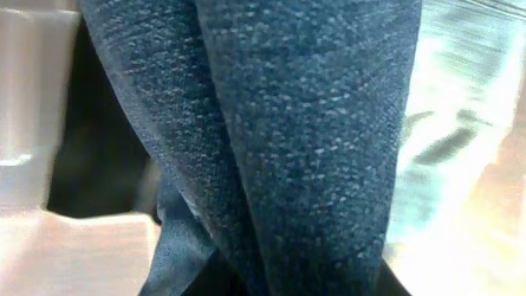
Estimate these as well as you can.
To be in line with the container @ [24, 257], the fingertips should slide 22.6 cm left.
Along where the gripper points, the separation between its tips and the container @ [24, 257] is 14.9 cm.
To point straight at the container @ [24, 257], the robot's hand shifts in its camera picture down.
